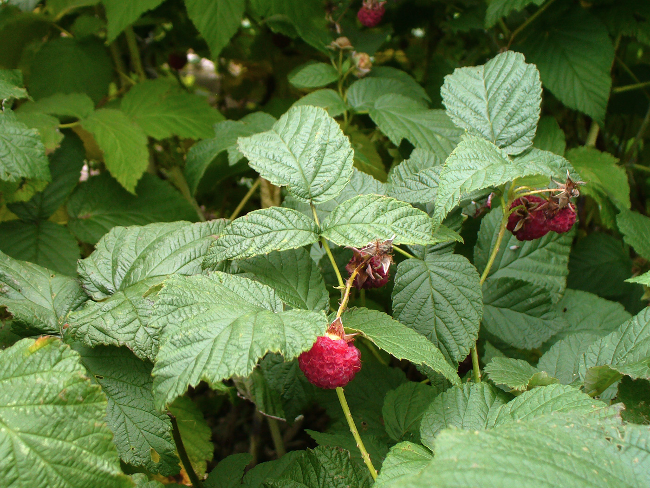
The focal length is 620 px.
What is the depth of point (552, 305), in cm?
27.4
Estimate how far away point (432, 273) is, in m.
0.232
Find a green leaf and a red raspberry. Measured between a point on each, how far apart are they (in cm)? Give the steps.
Green leaf: pixel (220, 332), depth ≈ 17.8 cm
Red raspberry: pixel (330, 362), depth ≈ 19.1 cm
Offset in the image plane ≈ 3.4 cm
Depth offset = 19.1 - 17.8 = 1.3 cm
Straight-line distance = √(offset in the image plane² + depth offset²) = √(3.4² + 1.3²) = 3.6 cm
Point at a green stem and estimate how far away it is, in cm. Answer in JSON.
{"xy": [355, 432], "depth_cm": 20.8}
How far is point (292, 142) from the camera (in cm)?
23.8
